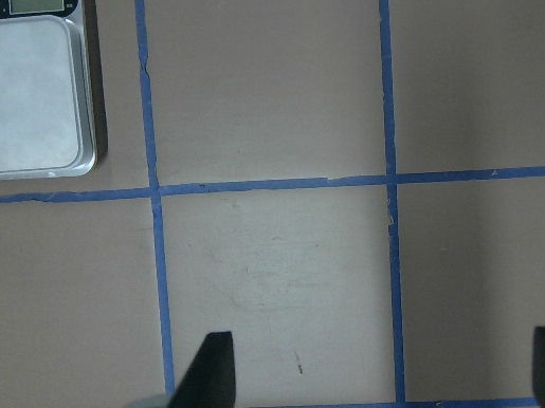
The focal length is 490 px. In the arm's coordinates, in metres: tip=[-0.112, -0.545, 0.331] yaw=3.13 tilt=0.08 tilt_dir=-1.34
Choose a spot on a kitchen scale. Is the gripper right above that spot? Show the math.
Kitchen scale: at (42, 78)
Going straight down, the gripper lands at: (363, 210)
Offset right in the picture ≈ -0.299 m
Offset up in the picture ≈ 0.136 m
Picture right, in the arm's axes = (cos(yaw), sin(yaw)) = (cos(3.13), sin(3.13)) = (-1.000, 0.012)
Picture up, in the arm's axes = (-sin(yaw), cos(yaw)) = (-0.012, -1.000)
Move = offset right * picture right + offset up * picture up = -0.299 * (-1.000, 0.012) + 0.136 * (-0.012, -1.000) = (0.297, -0.140) m
New position = tip + move = (-0.112, -0.545) + (0.297, -0.140) = (0.185, -0.685) m
Length of the move = sqrt(0.297^2 + (-0.140)^2) = 0.328 m
Lined up (within 0.02 m)? 0.328 >= 0.02, so no
